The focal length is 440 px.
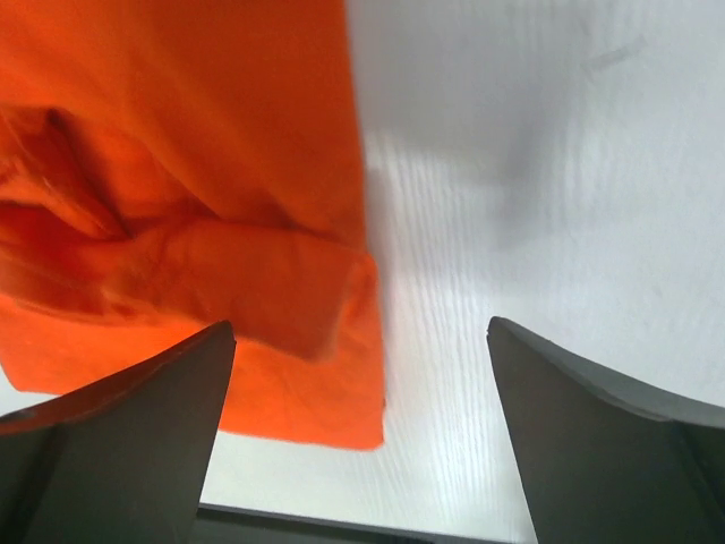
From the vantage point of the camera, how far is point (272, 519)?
15.65 inches

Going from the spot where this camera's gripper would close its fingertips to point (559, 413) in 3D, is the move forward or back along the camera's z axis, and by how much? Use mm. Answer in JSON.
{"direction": "back", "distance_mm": 52}

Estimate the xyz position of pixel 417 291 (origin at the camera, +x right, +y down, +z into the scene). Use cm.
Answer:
(2.4, 0.7, 20.0)

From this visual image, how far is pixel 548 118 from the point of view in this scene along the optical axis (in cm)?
14.2

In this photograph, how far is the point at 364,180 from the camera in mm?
165

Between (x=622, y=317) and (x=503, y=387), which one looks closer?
(x=503, y=387)

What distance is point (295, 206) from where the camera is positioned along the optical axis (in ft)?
0.491

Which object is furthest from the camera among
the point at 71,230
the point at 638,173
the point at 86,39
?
the point at 71,230

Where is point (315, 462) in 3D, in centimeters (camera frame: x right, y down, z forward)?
(-3.4, 13.4, 31.6)

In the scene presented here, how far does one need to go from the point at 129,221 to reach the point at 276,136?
0.249 ft

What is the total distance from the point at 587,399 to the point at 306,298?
87 millimetres

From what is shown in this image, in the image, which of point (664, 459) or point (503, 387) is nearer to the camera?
point (664, 459)

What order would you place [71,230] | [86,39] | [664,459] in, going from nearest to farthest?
[664,459], [86,39], [71,230]

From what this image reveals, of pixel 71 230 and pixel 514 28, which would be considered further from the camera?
pixel 71 230

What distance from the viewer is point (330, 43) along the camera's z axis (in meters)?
0.125

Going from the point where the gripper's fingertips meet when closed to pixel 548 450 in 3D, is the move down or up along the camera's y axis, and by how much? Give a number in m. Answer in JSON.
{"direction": "down", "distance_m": 0.024}

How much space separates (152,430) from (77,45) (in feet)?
0.360

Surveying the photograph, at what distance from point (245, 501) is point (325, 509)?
0.241ft

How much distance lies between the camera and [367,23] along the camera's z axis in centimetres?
13.2

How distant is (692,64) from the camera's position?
123 mm

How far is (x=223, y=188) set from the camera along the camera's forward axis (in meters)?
0.150

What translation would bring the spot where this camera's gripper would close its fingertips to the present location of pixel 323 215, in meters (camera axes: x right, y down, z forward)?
(-0.012, -0.038, 0.002)

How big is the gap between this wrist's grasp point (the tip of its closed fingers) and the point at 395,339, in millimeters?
76

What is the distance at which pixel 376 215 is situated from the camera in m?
0.176

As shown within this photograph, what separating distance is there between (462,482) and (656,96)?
0.840 feet

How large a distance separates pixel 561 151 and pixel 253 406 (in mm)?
185

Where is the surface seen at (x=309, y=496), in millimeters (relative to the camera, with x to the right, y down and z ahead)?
(-43, 176, 351)
